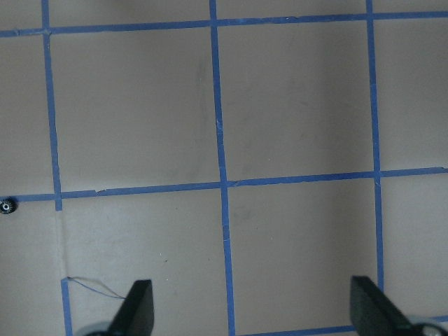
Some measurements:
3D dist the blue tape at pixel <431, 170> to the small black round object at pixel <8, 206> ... 640 mm
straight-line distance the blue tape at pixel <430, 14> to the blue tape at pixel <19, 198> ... 677 mm
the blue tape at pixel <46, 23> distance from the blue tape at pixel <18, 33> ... 43 mm
